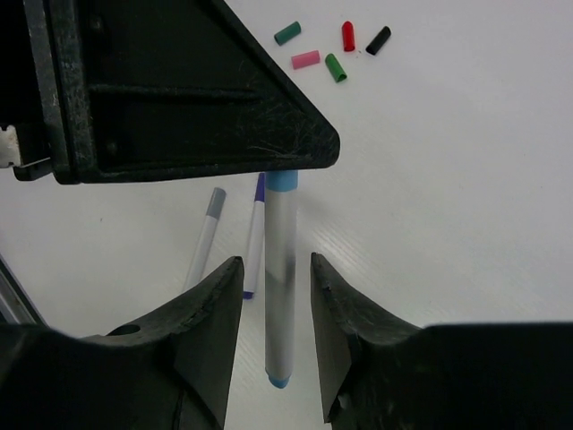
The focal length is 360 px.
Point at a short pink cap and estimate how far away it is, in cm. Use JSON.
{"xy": [307, 58], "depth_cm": 37.7}
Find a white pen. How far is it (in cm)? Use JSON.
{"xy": [281, 184], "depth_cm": 13.5}
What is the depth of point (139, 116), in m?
0.101
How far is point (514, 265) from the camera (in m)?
0.299
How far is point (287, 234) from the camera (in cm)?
14.0
